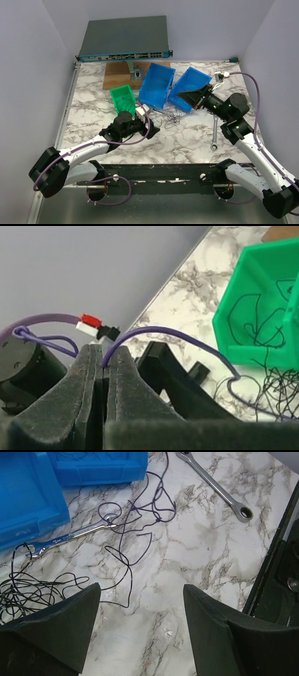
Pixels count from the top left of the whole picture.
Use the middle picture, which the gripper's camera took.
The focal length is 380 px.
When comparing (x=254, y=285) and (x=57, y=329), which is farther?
(x=57, y=329)

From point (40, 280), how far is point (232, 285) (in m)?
0.414

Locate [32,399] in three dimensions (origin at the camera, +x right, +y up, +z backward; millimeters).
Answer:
(-108, -56, -343)

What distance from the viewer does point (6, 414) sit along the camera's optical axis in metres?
0.388

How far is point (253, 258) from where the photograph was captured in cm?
57.7

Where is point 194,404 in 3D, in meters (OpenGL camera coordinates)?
(0.042, -0.063, -0.367)

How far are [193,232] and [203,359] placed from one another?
38.7 cm

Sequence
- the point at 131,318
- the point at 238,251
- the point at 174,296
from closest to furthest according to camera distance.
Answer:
1. the point at 238,251
2. the point at 174,296
3. the point at 131,318

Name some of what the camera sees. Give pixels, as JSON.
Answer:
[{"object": "thin blue-purple cable", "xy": [179, 332]}]

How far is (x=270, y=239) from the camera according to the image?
2.174ft

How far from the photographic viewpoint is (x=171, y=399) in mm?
372

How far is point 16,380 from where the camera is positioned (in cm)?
32.4

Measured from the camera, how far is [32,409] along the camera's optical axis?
3.21 inches

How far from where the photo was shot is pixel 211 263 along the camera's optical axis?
2.505 feet

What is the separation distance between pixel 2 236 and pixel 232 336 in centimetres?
48.4

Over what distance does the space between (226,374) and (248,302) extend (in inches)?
4.48

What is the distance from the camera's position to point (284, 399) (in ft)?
1.648

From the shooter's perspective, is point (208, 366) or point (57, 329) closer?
point (208, 366)
